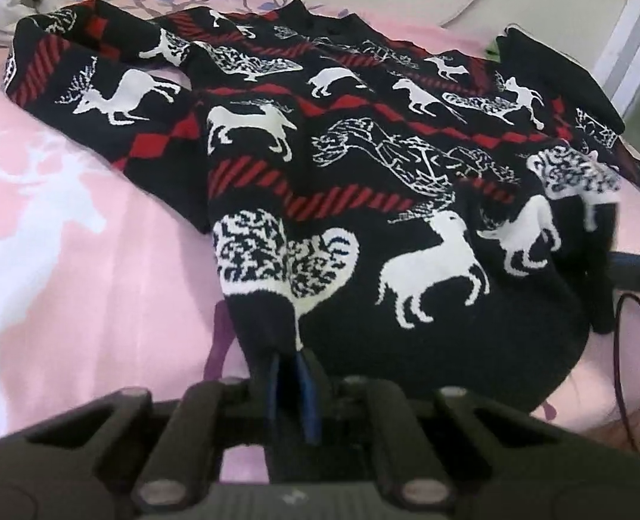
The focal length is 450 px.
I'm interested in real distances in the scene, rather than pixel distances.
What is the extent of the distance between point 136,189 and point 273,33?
12.15 inches

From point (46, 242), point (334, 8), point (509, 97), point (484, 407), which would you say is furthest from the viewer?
point (334, 8)

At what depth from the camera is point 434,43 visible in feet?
2.20

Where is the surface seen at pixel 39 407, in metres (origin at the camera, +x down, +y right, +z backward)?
(0.055, -0.103, -0.135)

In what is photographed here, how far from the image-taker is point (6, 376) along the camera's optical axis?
13.7 cm

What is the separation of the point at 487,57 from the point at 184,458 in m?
0.76

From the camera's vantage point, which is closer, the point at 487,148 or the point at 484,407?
the point at 484,407

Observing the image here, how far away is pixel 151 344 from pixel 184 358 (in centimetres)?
1.5

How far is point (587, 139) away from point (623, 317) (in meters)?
0.36

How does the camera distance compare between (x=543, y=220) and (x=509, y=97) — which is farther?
(x=509, y=97)

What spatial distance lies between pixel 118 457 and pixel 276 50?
42.2cm

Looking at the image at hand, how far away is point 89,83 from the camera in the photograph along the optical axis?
0.25 meters

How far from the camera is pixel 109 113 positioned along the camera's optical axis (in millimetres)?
247

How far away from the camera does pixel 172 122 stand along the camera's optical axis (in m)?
0.25

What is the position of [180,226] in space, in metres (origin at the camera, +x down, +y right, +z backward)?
(-0.017, -0.070, -0.218)

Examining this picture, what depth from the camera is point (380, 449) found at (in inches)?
2.77

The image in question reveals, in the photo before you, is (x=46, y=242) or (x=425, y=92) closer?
(x=46, y=242)

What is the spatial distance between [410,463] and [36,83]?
320 mm

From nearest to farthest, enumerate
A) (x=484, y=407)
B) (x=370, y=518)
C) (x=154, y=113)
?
(x=370, y=518) < (x=484, y=407) < (x=154, y=113)

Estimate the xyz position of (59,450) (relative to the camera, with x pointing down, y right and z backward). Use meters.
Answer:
(0.032, -0.043, -0.060)

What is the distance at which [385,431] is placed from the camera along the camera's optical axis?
0.244 ft

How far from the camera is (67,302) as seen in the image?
169mm

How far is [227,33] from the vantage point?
419 millimetres
